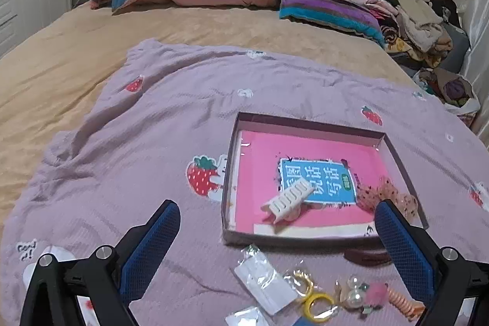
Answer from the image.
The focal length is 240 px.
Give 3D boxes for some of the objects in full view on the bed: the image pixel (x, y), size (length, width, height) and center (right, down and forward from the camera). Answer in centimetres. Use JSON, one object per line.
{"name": "white card", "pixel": [269, 288], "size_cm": [7.0, 3.6, 1.7], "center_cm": [1.9, 14.0, 24.8]}

